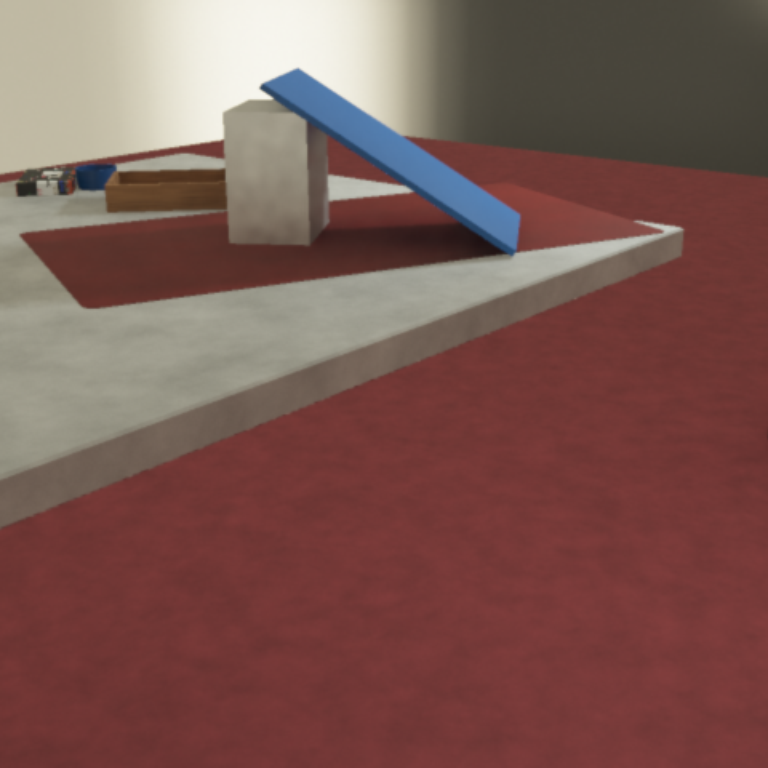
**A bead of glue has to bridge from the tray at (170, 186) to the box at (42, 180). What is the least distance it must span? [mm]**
52

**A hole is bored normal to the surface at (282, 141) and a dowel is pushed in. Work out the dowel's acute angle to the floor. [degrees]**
0

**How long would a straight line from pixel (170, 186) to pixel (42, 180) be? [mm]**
190

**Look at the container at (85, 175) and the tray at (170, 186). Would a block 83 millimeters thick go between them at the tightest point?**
No

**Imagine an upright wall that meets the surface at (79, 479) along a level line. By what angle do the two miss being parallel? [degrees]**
0

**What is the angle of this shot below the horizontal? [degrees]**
20

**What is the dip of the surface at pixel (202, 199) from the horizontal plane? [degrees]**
90

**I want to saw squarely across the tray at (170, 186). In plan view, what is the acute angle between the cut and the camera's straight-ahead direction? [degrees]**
6

